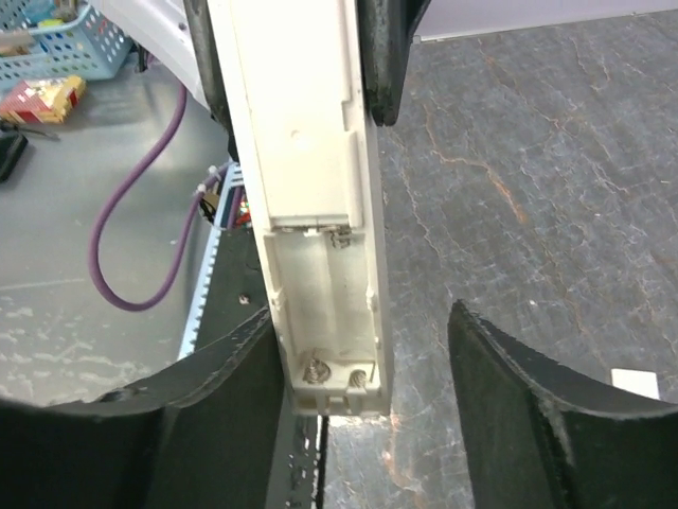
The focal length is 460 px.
is the camera less than 55 mm away from the spot at pixel (322, 70)
A: Yes
B: No
B
Compute the depth of the spot at pixel (394, 168) in camera coordinates.
A: 649 mm
B: 462 mm
B
Depth reading at the spot at pixel (291, 178)?
A: 57 mm
B: 32 mm
C: 100 mm
C
Is the distance from the camera to the spot at pixel (440, 132) greater than the distance to the spot at pixel (344, 111)?
A: No
B: Yes
B
When you look at this photo, can you tell me which of the two, the spot at pixel (191, 431) or the spot at pixel (166, 38), is positioned farther away from the camera that took it?
A: the spot at pixel (166, 38)
B: the spot at pixel (191, 431)
A
Estimate the real-world distance between the spot at pixel (191, 431) and the spot at pixel (394, 168).
A: 416 mm
B: 100 mm
C: 204 mm
A
